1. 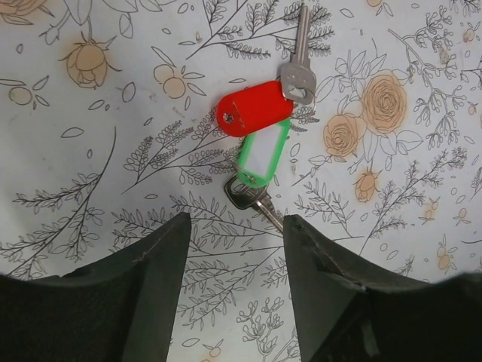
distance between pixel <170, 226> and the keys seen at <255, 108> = 7.3 cm
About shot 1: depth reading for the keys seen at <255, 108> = 15.0 cm
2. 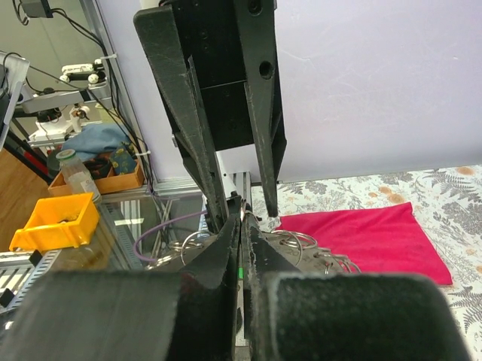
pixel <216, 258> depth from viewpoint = 9.0 cm
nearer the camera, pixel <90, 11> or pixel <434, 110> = pixel <90, 11>
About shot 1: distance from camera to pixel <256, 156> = 15.8 cm
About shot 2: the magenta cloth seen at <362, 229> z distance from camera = 63.9 cm
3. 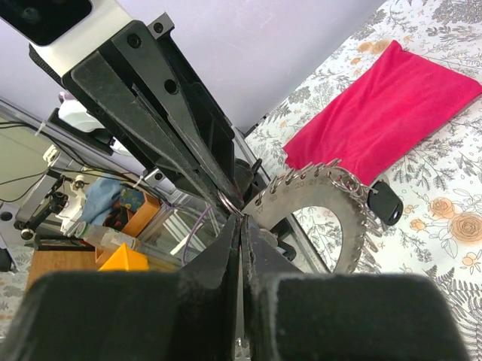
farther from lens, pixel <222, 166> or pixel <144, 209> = pixel <144, 209>
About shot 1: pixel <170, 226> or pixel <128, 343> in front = pixel <128, 343>
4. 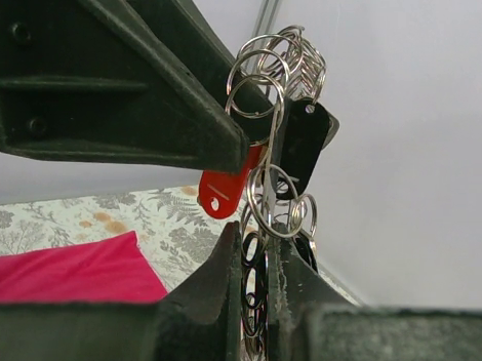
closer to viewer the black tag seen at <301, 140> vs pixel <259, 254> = pixel <259, 254>
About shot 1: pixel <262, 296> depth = 17.4 cm
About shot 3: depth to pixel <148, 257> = 81.0 cm
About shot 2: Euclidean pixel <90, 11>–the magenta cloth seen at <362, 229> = 76.0 cm
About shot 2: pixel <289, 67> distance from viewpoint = 72.1 cm
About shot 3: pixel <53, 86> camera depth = 63.3 cm
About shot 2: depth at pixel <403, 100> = 76.9 cm
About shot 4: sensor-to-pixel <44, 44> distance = 13.0 cm
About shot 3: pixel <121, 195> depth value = 95.7 cm
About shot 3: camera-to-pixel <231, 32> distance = 68.3 cm
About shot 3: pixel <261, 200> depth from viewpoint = 15.6 cm
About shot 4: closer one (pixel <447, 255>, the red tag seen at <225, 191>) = the red tag seen at <225, 191>
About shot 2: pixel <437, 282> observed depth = 51.0 cm
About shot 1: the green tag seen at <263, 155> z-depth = 16.0 cm
